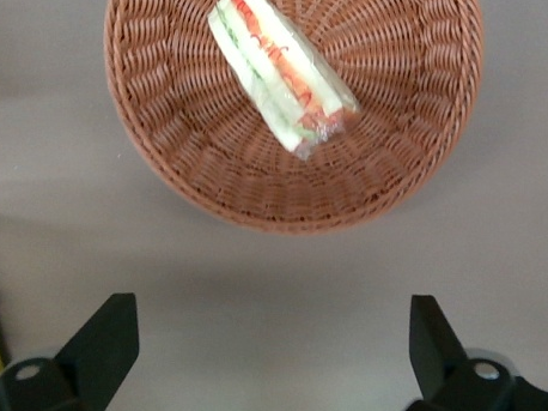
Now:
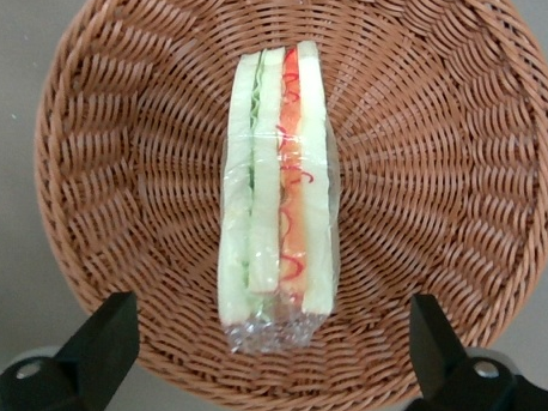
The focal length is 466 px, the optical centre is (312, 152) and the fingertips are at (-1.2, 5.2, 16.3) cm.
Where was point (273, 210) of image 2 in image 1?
[277, 78]
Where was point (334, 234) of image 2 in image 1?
[320, 66]
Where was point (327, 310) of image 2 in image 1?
[339, 107]
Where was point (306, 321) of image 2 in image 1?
[331, 119]
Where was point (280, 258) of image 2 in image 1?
[297, 99]
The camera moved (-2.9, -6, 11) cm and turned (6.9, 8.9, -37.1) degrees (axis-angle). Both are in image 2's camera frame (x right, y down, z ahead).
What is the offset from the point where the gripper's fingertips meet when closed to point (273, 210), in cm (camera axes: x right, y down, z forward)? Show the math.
Same point in image 1: (277, 78)
Lens distortion: small
Without the rotation = (277, 78) rotated by (-6.9, -8.9, 37.1) degrees = (244, 101)
Disparity in y = 101 - 210 = -109 px
Pixels from centre = 101 - 152 = -51 px
Depth = (focal length * move down - pixels from centre * move ahead) / disparity = (466 * (-6) - (-51) * 11) / (-109) = (-2796 - (-561)) / (-109) = -2235 / (-109) = 20.5 cm
Right of the camera = (x - centre x) * depth / focal length = (273 - 312) * 20.5 / 466 = -1.7 cm
Down from the camera = (y - centre y) * depth / focal length = (210 - 152) * 20.5 / 466 = 2.6 cm
Offset = (right, down, depth) - fingertips = (-1.7, 2.6, 20.5) - (-1.2, 5.2, 16.3) = (-0.5, -2.6, 4.2) cm
Would closing now pinch that exact spot? no
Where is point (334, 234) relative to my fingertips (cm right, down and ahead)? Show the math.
Same point in image 1: (320, 66)
Lens distortion: small
Without the rotation = (320, 66) rotated by (-6.9, -8.9, 37.1) degrees = (285, 119)
Disparity in y = 119 - 234 = -115 px
Pixels from centre = 119 - 152 = -33 px
Depth = (focal length * move down - pixels from centre * move ahead) / disparity = (466 * (-6) - (-33) * 11) / (-115) = (-2796 - (-363)) / (-115) = -2433 / (-115) = 21.2 cm
Right of the camera = (x - centre x) * depth / focal length = (334 - 312) * 21.2 / 466 = 1.0 cm
Down from the camera = (y - centre y) * depth / focal length = (234 - 152) * 21.2 / 466 = 3.7 cm
Offset = (right, down, depth) - fingertips = (1.0, 3.7, 21.2) - (-1.2, 5.2, 16.3) = (2.2, -1.5, 4.9) cm
Would closing now pinch that exact spot? no
